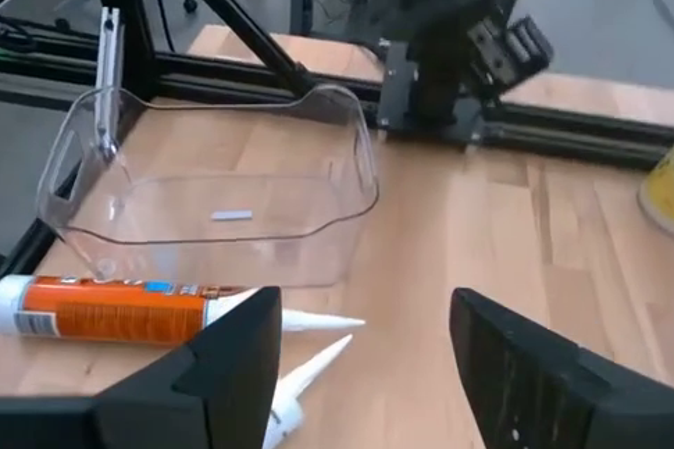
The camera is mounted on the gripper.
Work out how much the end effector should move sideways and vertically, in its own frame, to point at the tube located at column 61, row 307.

207 mm to the left, then 103 mm down.

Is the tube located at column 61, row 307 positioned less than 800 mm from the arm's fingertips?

Yes.

